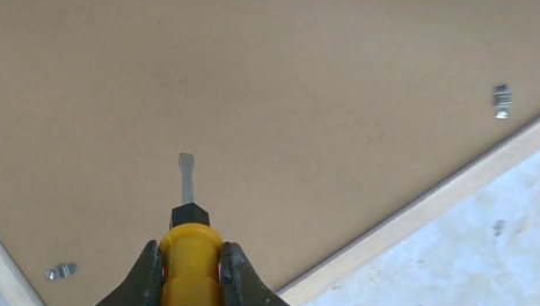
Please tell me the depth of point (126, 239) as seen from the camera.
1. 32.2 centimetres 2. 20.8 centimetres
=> 1
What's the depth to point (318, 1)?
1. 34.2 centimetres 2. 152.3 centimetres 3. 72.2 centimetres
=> 1
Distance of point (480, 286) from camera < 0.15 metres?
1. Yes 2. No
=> 2
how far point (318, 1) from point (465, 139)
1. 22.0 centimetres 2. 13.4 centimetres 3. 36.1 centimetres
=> 2
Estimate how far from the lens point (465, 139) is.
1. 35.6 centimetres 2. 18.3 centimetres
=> 1
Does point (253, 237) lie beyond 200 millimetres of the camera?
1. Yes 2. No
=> 1
